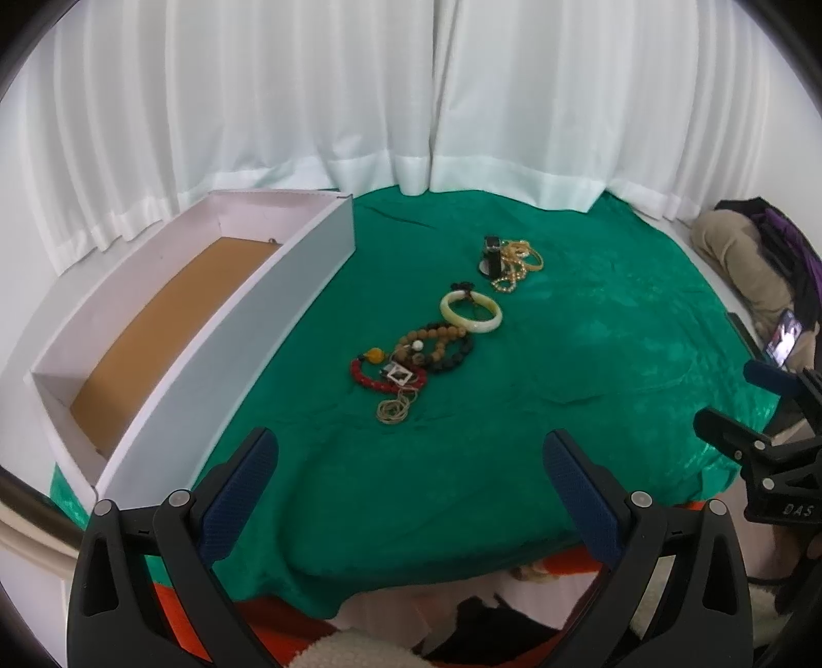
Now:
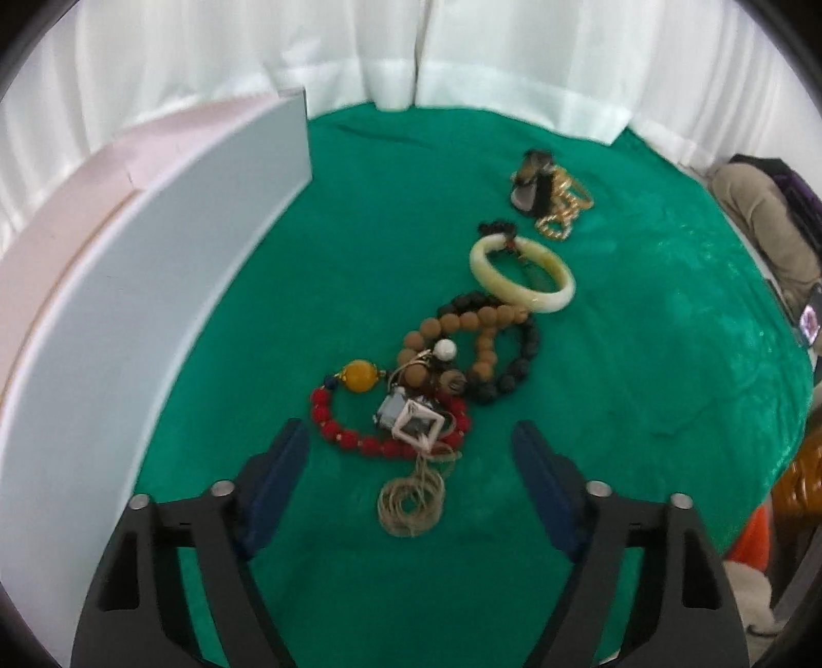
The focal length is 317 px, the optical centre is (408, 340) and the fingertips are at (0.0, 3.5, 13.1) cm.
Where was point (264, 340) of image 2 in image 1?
[327, 337]
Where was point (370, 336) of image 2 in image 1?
[383, 338]
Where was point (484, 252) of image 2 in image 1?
[449, 300]
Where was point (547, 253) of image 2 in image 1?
[490, 300]
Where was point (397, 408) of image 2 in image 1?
[390, 367]
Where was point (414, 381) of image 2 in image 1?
[400, 358]
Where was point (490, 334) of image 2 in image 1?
[443, 341]
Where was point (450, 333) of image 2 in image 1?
[422, 338]
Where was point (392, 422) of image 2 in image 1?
[387, 372]
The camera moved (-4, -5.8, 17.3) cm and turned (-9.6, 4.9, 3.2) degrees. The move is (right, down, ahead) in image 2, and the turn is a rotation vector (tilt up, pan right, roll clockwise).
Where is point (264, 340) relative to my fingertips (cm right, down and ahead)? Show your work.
Same point in image 1: (327, 337)
Lens distortion: small
Corrected for the turn = (327, 337) rotated by (9.6, -4.9, -3.2) degrees = (294, 288)
Disparity in y = 288 - 340 = -52 px
Pixels from centre = 288 - 340 = -52 px
Depth = (focal length * move down - pixels from centre * move ahead) / disparity = (317 * (-5.8) - (-52) * 17.3) / (-52) = (-1838.6 - (-899.6)) / (-52) = -939 / (-52) = 18.1 cm
Right of the camera ~ -8.8 cm
Down from the camera ~ 0.0 cm
Offset = (right, down, depth) - fingertips = (-8.8, 0.0, 18.1) - (0.0, 3.5, 13.1) = (-8.8, -3.5, 5.0) cm
Would closing now pinch that exact spot? no
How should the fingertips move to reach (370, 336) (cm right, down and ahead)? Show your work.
Same point in image 1: (383, 338)
Lens distortion: small
Corrected for the turn = (383, 338) rotated by (9.6, -4.9, -3.2) degrees = (353, 286)
Disparity in y = 286 - 336 = -50 px
Pixels from centre = 286 - 340 = -54 px
Depth = (focal length * move down - pixels from centre * move ahead) / disparity = (317 * (-5.8) - (-54) * 17.3) / (-50) = (-1838.6 - (-934.2)) / (-50) = -904.4 / (-50) = 18.1 cm
Right of the camera = (x - centre x) * depth / focal length = (370 - 408) * 18.1 / 317 = -2.2 cm
Down from the camera = (y - centre y) * depth / focal length = (336 - 340) * 18.1 / 317 = -0.2 cm
Offset = (right, down, depth) - fingertips = (-2.2, -0.2, 18.1) - (0.0, 3.5, 13.1) = (-2.2, -3.7, 5.0) cm
Would closing now pinch that exact spot? no
